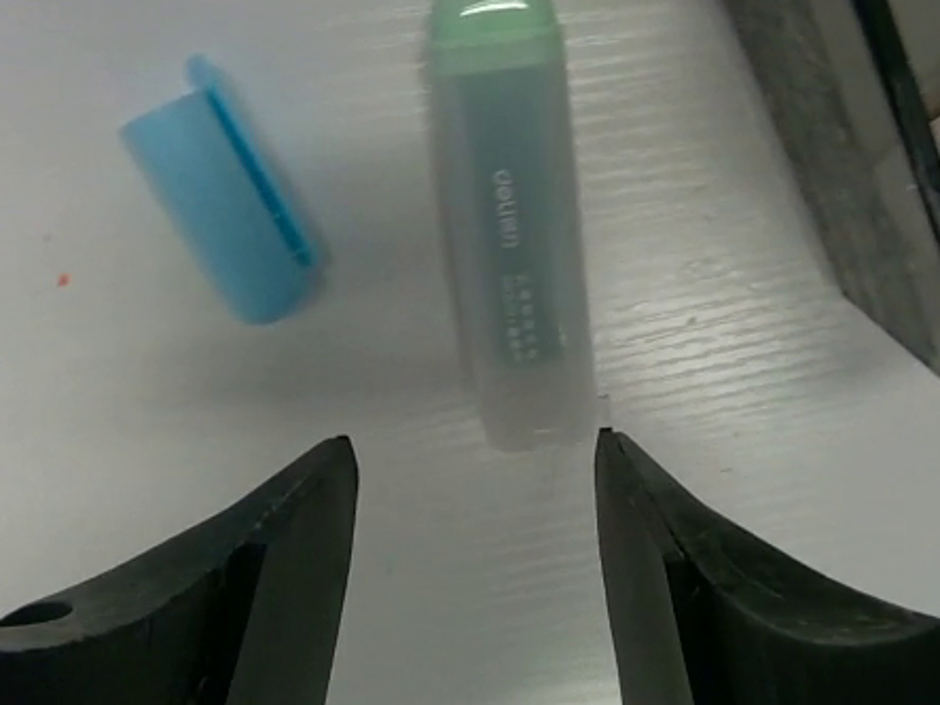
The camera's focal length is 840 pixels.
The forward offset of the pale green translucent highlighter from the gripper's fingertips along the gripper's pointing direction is 40 millimetres.
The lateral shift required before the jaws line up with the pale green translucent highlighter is 6 millimetres right.
